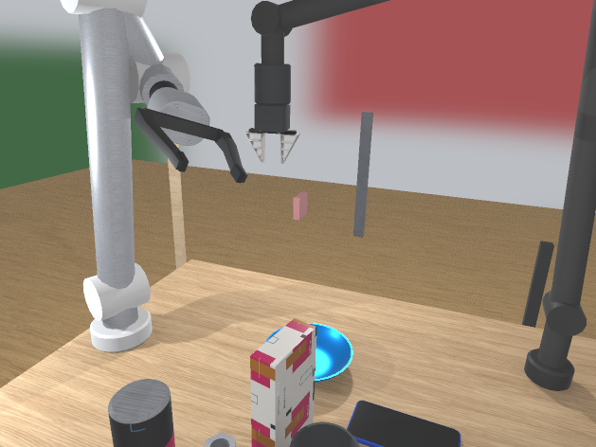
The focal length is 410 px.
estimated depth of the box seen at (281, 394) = 19.1 inches
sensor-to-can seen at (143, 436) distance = 18.1 inches
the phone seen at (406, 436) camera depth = 22.5 inches
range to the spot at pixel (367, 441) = 22.2 inches
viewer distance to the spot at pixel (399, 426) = 23.1 inches
